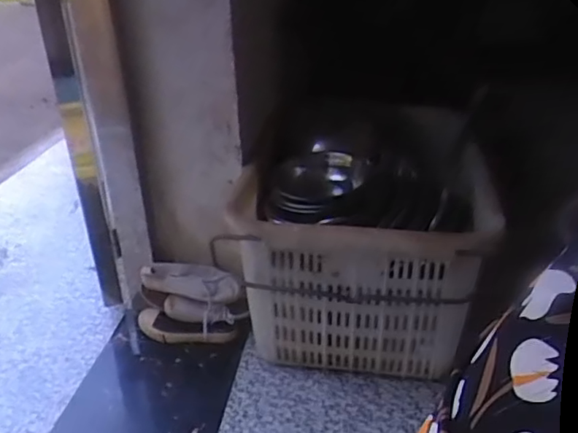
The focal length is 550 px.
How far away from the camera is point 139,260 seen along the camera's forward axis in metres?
1.275

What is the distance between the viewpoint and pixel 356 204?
110.1 centimetres

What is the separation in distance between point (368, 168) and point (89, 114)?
1.889 feet

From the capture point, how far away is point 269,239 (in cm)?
94.5

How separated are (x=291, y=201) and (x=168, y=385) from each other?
0.453m

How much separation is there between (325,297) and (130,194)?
1.608ft

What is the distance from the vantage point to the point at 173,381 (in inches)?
44.75

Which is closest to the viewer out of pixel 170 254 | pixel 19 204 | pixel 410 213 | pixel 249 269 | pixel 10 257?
pixel 249 269

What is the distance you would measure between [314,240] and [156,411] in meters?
0.467

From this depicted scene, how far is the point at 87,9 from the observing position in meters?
1.057

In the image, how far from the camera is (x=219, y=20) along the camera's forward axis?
1.043 m

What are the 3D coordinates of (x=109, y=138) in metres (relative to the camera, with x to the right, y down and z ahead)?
(-0.370, -0.161, 1.139)

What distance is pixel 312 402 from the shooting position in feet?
3.554

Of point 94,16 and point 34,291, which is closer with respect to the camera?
point 94,16

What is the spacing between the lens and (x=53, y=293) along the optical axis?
4.885 ft

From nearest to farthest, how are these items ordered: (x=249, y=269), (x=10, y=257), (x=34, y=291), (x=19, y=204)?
(x=249, y=269) < (x=34, y=291) < (x=10, y=257) < (x=19, y=204)

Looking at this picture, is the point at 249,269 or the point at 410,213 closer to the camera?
the point at 249,269

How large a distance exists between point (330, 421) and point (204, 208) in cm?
51.8

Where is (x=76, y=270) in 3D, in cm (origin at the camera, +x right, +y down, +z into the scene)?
(-59.6, 15.0, 155.4)

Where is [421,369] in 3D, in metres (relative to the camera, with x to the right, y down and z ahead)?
(0.262, 0.304, 1.099)

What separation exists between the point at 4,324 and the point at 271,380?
0.711 meters

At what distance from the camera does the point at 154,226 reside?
49.19 inches

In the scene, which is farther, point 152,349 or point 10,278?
point 10,278
